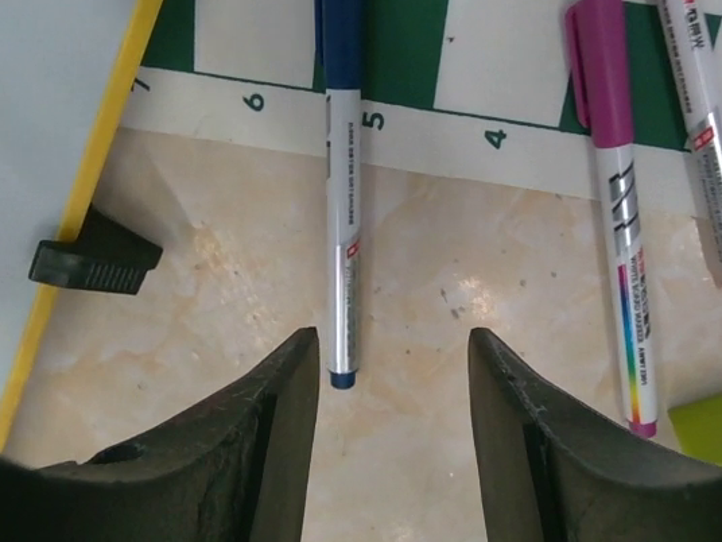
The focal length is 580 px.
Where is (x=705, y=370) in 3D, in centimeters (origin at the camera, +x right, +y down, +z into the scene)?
(11.4, 3.3, 18.4)

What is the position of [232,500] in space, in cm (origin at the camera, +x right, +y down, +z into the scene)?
(-1.5, 2.8, 7.2)

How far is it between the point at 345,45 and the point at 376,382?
0.114 meters

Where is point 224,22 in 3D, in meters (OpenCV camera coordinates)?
(-0.040, -0.073, 0.173)

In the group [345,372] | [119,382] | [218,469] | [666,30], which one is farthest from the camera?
[119,382]

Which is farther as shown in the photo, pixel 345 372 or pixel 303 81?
pixel 345 372

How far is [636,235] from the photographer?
16.4 cm

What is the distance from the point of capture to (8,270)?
0.597 feet

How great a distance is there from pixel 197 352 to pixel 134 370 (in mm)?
28

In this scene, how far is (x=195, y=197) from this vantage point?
19.7cm

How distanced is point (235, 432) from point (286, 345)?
0.042 meters

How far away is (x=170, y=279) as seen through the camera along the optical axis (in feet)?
0.690

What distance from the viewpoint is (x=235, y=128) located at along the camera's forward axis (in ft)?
0.605

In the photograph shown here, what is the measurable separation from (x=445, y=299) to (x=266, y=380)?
0.104 metres

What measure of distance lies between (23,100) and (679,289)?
0.638 feet

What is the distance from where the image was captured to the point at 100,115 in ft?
0.539

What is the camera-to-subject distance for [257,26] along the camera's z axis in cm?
17.2

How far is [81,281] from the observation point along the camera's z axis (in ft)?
0.595

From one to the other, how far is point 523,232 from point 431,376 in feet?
0.200

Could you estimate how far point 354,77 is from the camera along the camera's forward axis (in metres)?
0.166

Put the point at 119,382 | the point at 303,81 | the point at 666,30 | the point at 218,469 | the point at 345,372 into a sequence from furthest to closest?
the point at 119,382 → the point at 345,372 → the point at 303,81 → the point at 666,30 → the point at 218,469

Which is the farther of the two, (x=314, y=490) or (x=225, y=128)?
(x=314, y=490)

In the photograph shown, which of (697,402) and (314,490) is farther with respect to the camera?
(314,490)
